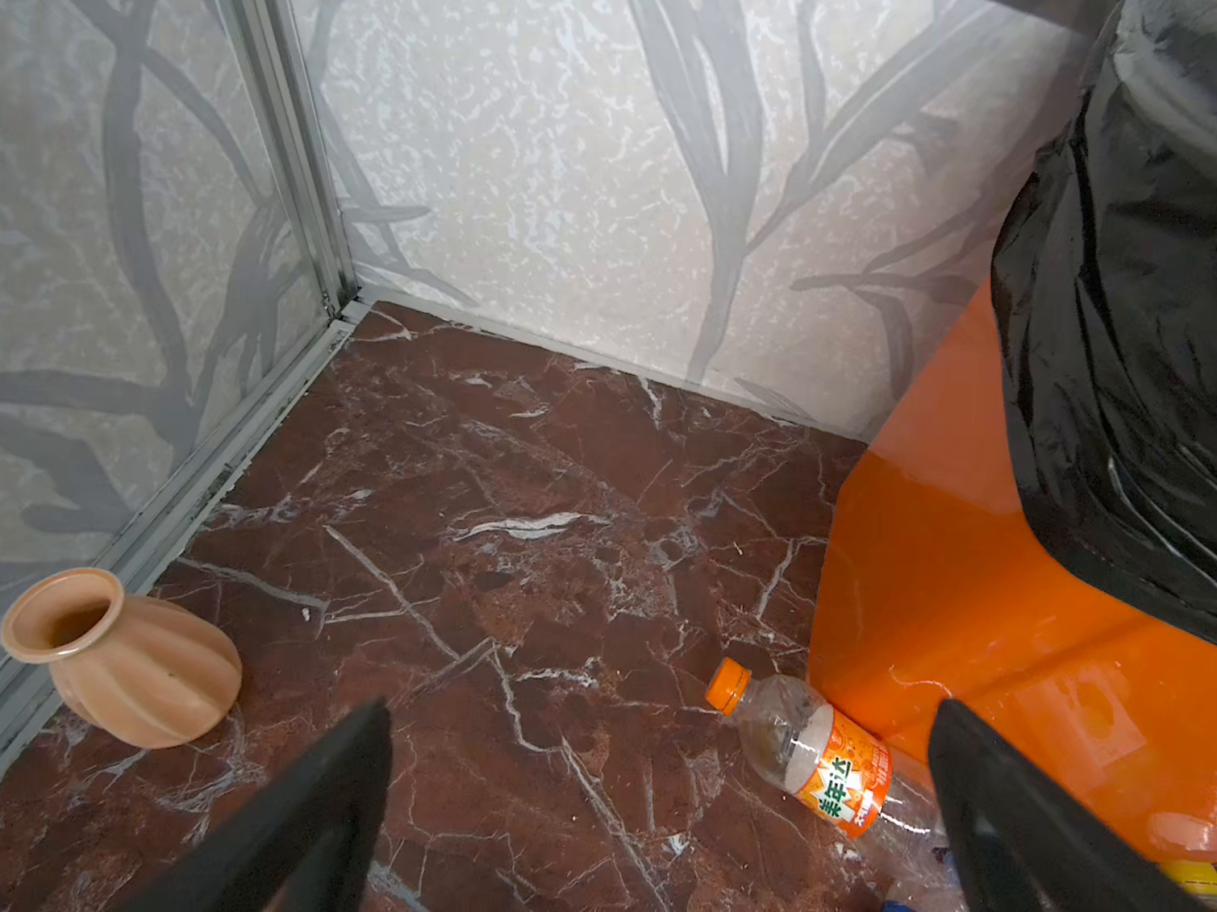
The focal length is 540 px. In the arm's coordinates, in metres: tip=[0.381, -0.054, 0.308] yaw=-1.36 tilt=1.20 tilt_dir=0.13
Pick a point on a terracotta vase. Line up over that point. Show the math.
Terracotta vase: at (143, 664)
Spot straight below the gripper: (544, 880)
Error right in the image ≈ -0.202 m
Error up in the image ≈ 0.069 m
Image right, in the arm's axes = (cos(yaw), sin(yaw)) = (cos(-1.36), sin(-1.36)) = (0.209, -0.978)
Image up, in the arm's axes = (-sin(yaw), cos(yaw)) = (0.978, 0.209)
Move = error right · image right + error up · image up = -0.202 · (0.209, -0.978) + 0.069 · (0.978, 0.209) = (0.025, 0.212) m
Goal = tip + move = (0.381, -0.054) + (0.025, 0.212) = (0.406, 0.158) m
Distance to move = √(0.025² + 0.212²) = 0.213 m
Lined up to begin with (within 0.02 m)? 0.213 ≥ 0.02, so no
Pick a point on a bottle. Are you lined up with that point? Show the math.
Bottle: at (810, 748)
Spot straight below the gripper: (544, 880)
Error right in the image ≈ 0.149 m
Error up in the image ≈ 0.057 m
Image right, in the arm's axes = (cos(yaw), sin(yaw)) = (cos(-1.36), sin(-1.36)) = (0.209, -0.978)
Image up, in the arm's axes = (-sin(yaw), cos(yaw)) = (0.978, 0.209)
Move = error right · image right + error up · image up = 0.149 · (0.209, -0.978) + 0.057 · (0.978, 0.209) = (0.087, -0.134) m
Goal = tip + move = (0.381, -0.054) + (0.087, -0.134) = (0.468, -0.188) m
Distance to move = √(0.087² + (-0.134)²) = 0.160 m
Lined up (within 0.02 m)? 0.160 ≥ 0.02, so no
